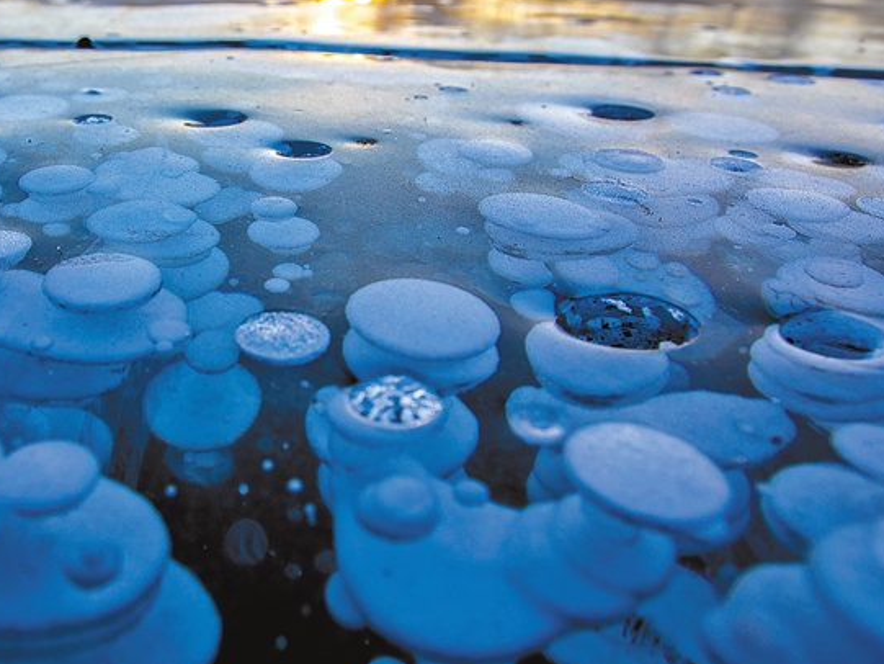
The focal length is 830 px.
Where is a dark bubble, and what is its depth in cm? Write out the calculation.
Position in the image: (626, 321)
Edge pixels: (556, 314), (696, 327)
Apparent size = sqrt((696 - 556)^2 + (327 - 314)^2) = 141 px
Physical size: about 16.8 cm
Distance from the camera = focal length * physical size / apparent size = 830 * 16.8 / 141 = 98.9 cm
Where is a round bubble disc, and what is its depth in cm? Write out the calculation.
Position in the image: (647, 476)
Edge pixels: (564, 447), (727, 506)
Apparent size = sqrt((727 - 564)^2 + (506 - 447)^2) = 173 px
Physical size: about 14.4 cm
Distance from the camera = focal length * physical size / apparent size = 830 * 14.4 / 173 = 69.1 cm
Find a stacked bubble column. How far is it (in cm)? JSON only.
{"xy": [15, 596], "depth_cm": 66.5}
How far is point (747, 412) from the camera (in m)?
0.843
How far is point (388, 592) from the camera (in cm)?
69.6
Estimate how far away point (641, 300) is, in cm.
101.7
